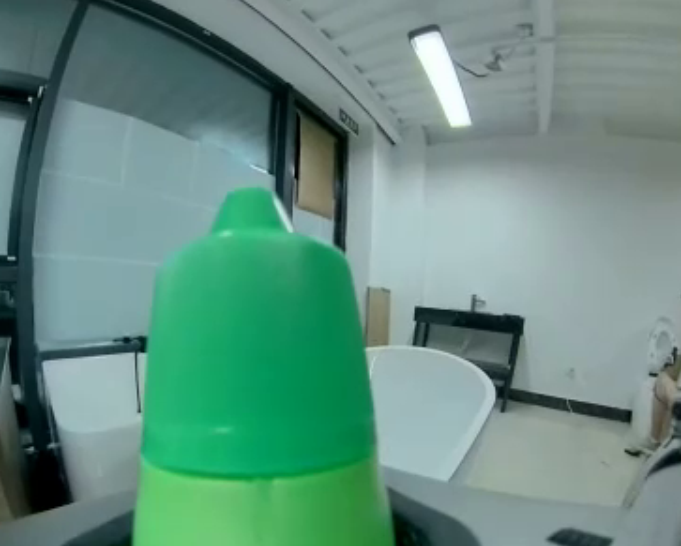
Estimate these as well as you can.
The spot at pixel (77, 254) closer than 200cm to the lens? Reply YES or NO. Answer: YES.
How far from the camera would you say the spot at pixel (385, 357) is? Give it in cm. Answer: ~133.6cm.
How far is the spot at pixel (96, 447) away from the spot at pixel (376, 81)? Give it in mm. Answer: ~3209mm.
